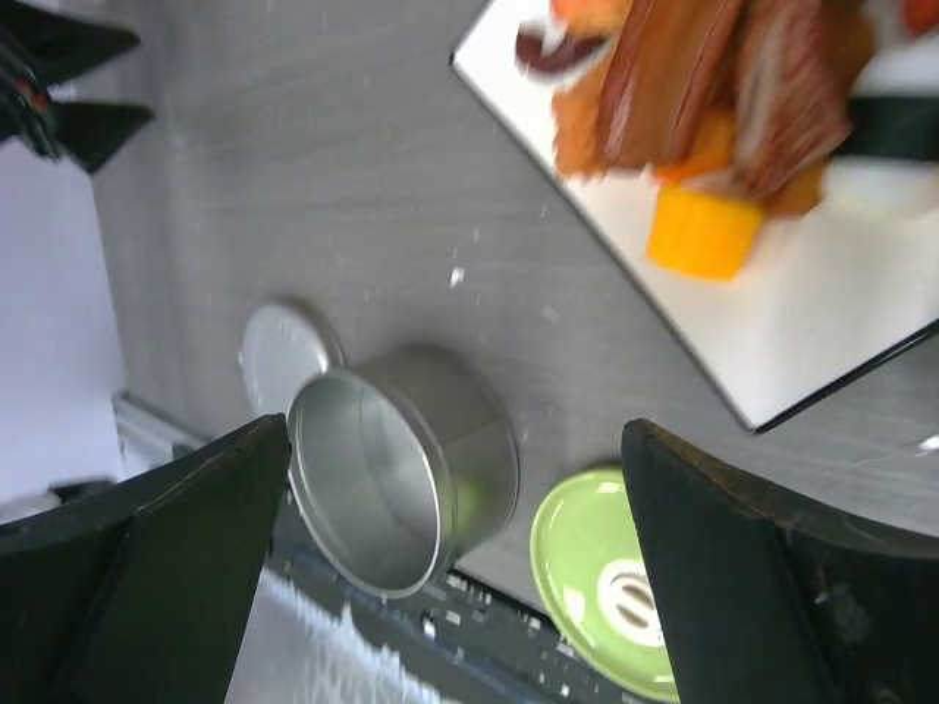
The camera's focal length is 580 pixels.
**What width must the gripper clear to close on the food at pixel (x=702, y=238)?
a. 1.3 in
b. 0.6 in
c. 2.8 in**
a

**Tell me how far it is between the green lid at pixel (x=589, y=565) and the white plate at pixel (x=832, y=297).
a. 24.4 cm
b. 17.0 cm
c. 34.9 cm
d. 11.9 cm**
b

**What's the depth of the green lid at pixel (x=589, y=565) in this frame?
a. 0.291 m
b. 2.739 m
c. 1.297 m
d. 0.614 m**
a

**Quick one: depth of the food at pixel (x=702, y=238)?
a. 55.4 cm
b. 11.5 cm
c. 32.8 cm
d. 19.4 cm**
d

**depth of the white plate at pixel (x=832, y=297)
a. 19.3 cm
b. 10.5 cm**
a

